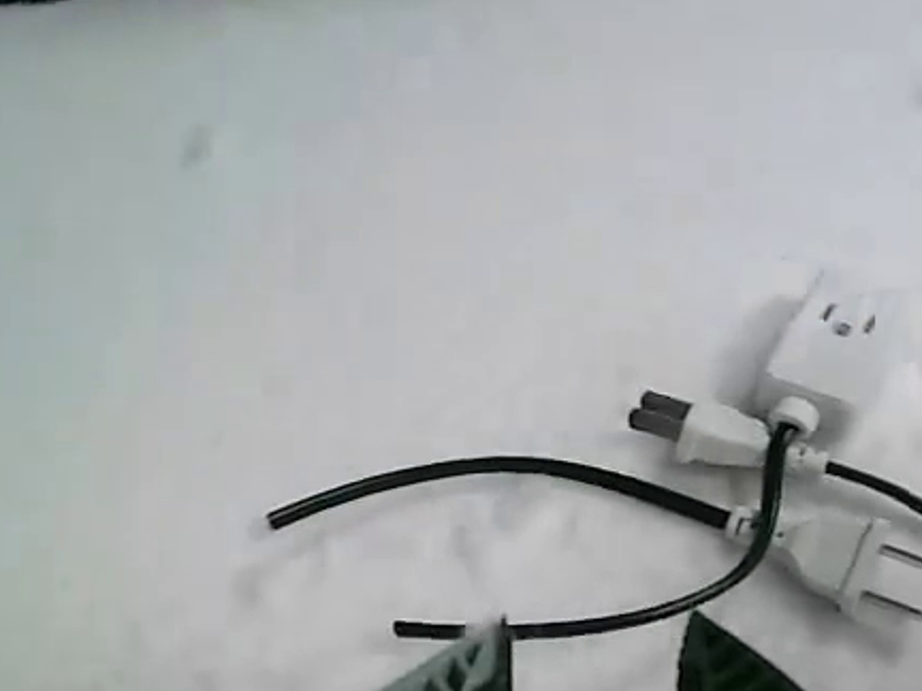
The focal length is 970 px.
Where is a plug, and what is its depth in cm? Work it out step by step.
Pixel: (850, 559)
Opposite edges: (833, 600), (884, 521)
Span in pixels = sqrt((884 - 833)**2 + (600 - 521)**2) = 94 px
Physical span ~ 2.2 cm
Distance from the camera = focal length * physical span / span in pixels = 970 * 2.2 / 94 = 22.7 cm
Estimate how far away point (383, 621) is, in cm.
21.6
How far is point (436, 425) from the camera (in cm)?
23.9
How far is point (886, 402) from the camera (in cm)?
23.5
